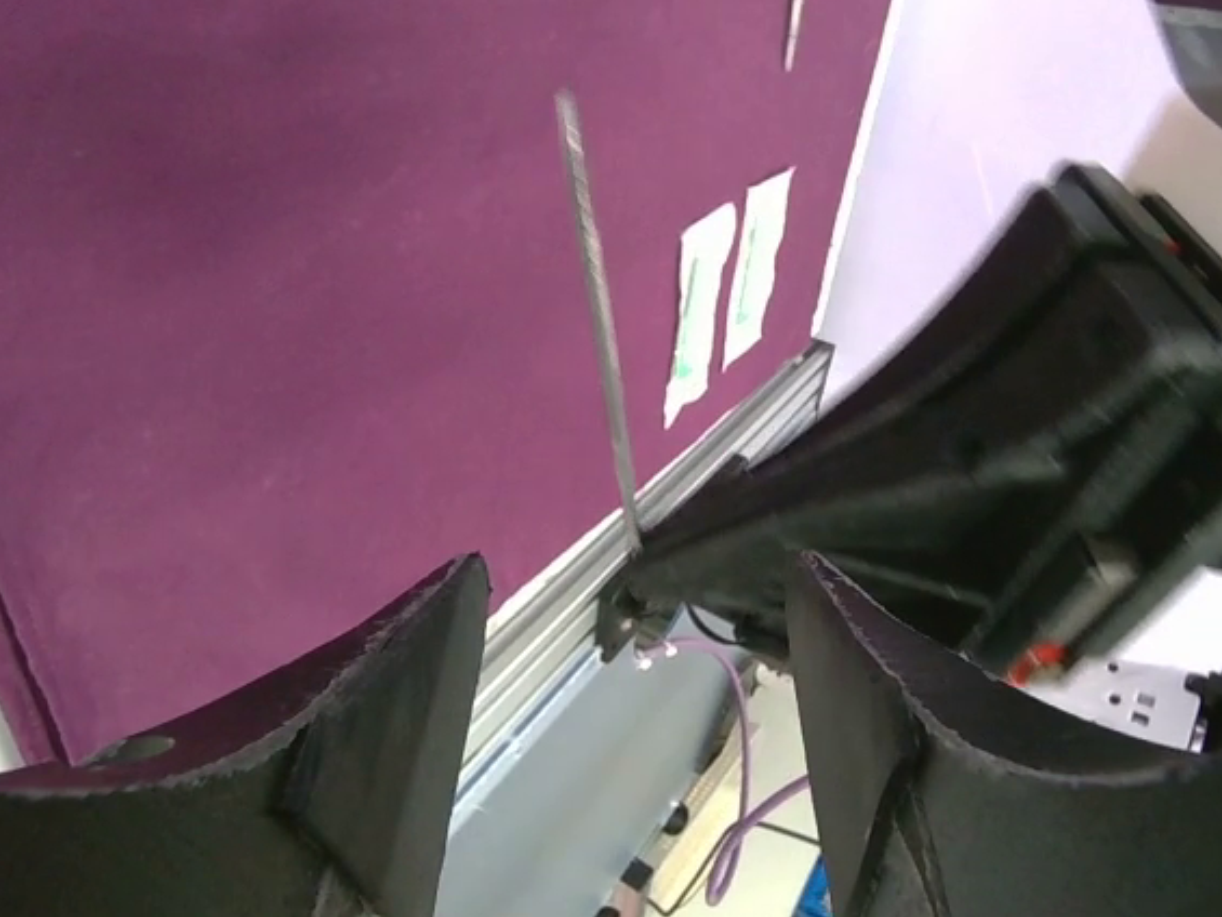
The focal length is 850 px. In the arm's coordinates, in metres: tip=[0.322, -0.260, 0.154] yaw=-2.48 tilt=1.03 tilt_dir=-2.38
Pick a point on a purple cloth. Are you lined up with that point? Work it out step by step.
Purple cloth: at (288, 336)
Where the gripper would land if lowered straight down: (143, 311)
Offset right in the picture ≈ 0.033 m
Offset up in the picture ≈ -0.029 m
Picture right, in the arm's axes = (cos(yaw), sin(yaw)) = (cos(-2.48), sin(-2.48)) = (-0.789, -0.614)
Picture up, in the arm's axes = (-sin(yaw), cos(yaw)) = (0.614, -0.789)
Move = offset right × picture right + offset up × picture up = 0.033 × (-0.789, -0.614) + (-0.029) × (0.614, -0.789) = (-0.044, 0.003) m
New position = tip + move = (0.322, -0.260) + (-0.044, 0.003) = (0.278, -0.257) m
Length of the move = √((-0.044)² + 0.003²) = 0.044 m
Lined up (within 0.02 m)? 0.044 ≥ 0.02, so no
